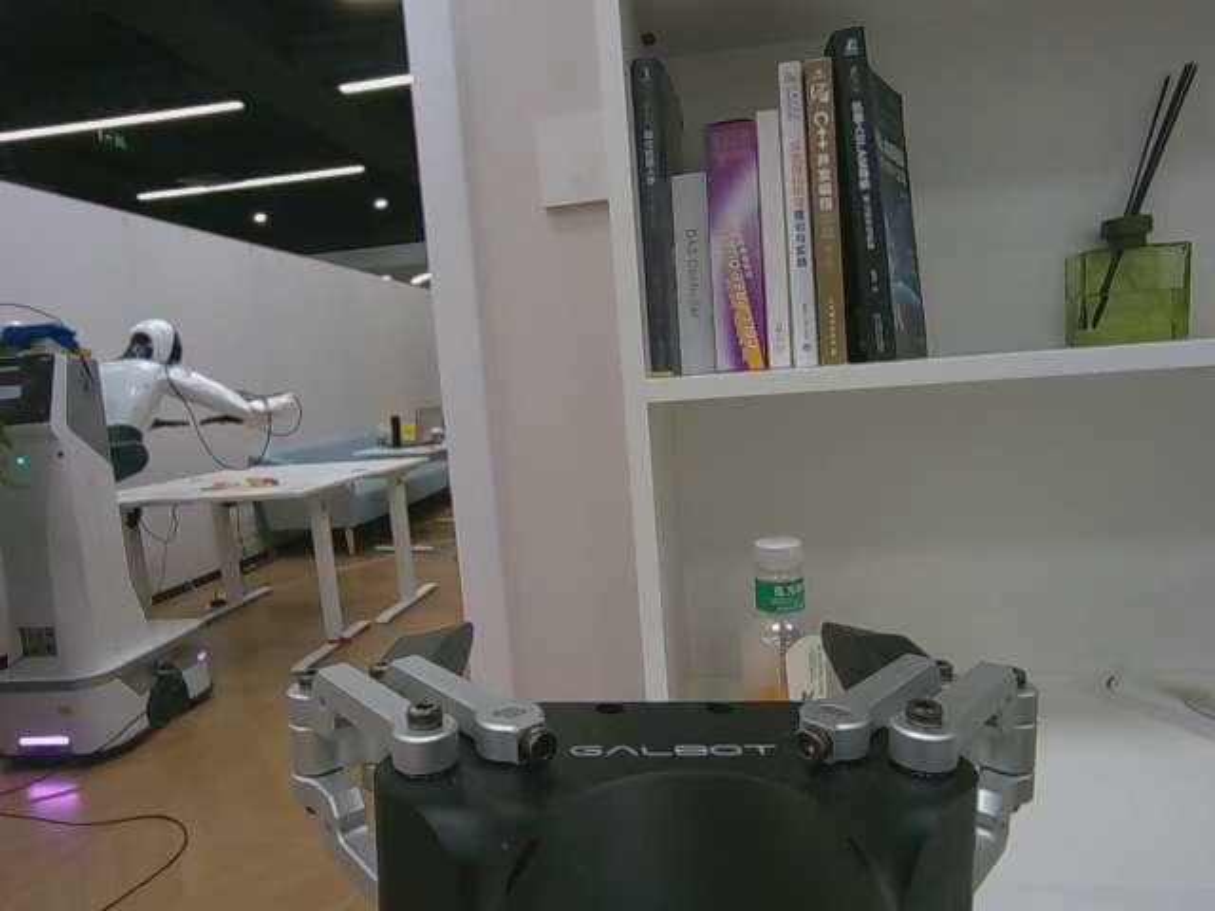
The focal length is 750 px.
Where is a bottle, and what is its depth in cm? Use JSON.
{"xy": [773, 631], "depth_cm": 60.8}
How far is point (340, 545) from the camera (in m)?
5.24
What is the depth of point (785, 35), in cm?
72.2
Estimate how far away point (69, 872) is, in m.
1.83
